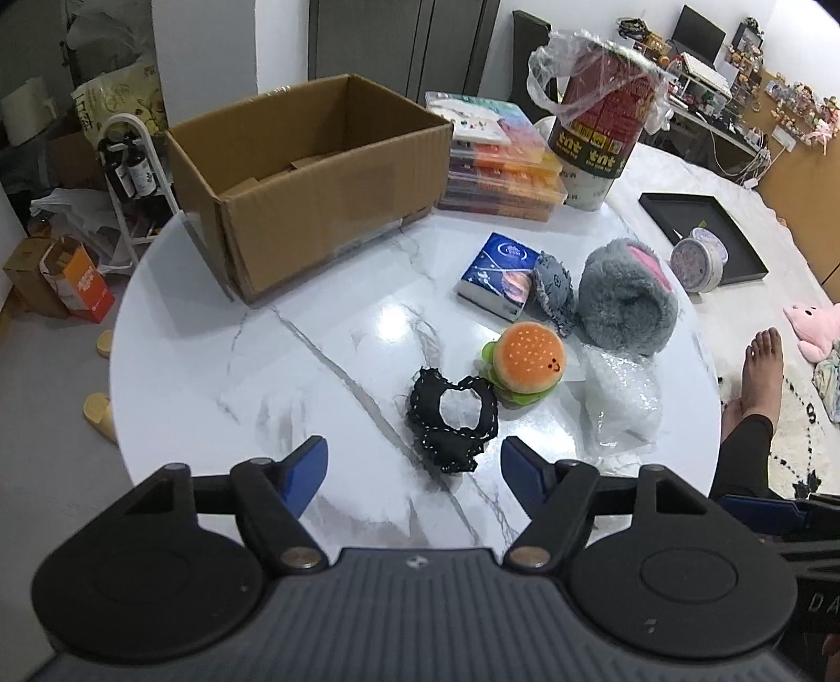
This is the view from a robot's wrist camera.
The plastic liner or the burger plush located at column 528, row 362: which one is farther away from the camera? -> The plastic liner
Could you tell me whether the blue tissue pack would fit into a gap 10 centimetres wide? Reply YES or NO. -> YES
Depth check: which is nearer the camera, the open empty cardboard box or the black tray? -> The open empty cardboard box
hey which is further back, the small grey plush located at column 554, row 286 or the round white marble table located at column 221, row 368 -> The small grey plush
